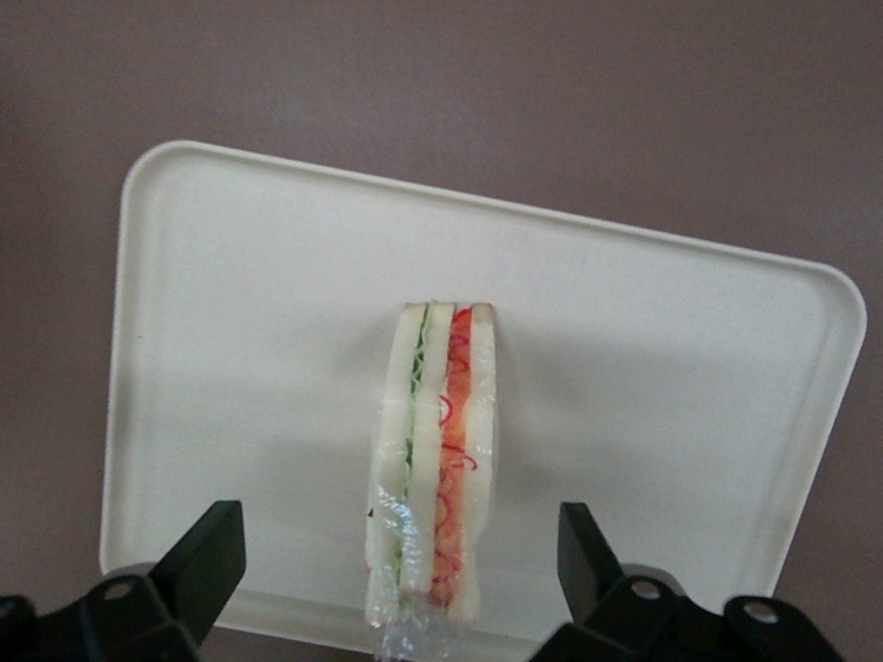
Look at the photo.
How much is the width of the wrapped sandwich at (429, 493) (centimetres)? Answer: 4.8 cm
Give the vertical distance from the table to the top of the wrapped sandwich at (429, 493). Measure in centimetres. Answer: 9.3 cm
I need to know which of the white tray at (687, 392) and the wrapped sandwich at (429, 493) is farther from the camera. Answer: the white tray
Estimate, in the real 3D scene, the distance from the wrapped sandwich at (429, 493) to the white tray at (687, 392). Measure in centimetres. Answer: 15.8 cm
